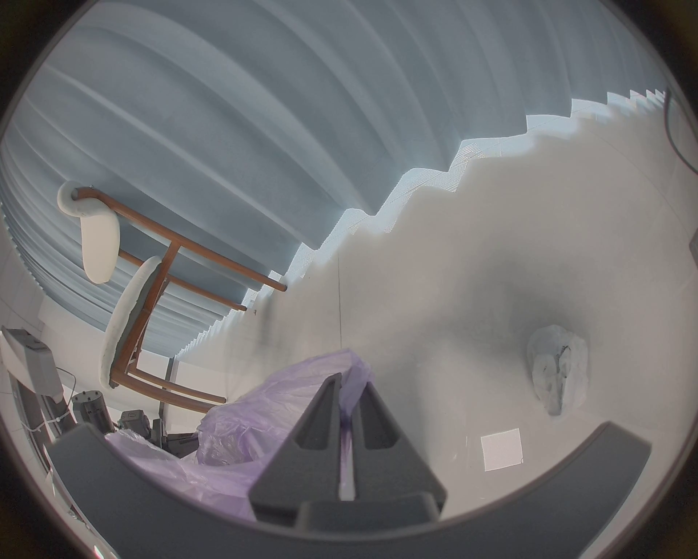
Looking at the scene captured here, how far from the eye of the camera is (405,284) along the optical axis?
371 millimetres

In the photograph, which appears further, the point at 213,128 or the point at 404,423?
the point at 213,128

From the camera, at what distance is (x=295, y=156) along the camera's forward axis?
41.3 centimetres

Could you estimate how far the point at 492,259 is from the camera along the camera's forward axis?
10.73 inches

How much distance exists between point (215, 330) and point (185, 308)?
29.2 cm

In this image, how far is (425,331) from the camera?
0.301 m

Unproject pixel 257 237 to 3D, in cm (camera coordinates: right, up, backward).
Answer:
(-29.3, 13.8, -56.6)

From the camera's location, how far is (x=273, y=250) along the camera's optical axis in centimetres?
61.6

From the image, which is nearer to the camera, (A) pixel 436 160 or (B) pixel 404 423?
(B) pixel 404 423

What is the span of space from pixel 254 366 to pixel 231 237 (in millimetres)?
448

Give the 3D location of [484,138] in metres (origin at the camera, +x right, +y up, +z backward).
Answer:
(0.350, 0.363, -0.347)

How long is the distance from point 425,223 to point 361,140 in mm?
241

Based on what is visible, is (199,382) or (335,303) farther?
(199,382)

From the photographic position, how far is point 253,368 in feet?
1.954

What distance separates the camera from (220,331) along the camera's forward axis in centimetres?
103.1

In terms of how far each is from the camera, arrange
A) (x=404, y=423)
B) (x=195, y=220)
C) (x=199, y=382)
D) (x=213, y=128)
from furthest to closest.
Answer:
(x=199, y=382), (x=195, y=220), (x=213, y=128), (x=404, y=423)

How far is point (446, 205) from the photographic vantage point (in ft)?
1.258

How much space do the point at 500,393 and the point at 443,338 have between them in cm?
11.8

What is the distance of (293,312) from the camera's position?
1.924ft

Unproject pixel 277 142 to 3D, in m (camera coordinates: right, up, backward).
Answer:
(-0.170, 0.332, -0.377)

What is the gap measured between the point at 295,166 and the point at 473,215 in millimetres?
437

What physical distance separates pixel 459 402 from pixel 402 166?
21.18 inches

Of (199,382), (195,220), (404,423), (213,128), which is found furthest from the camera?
(199,382)
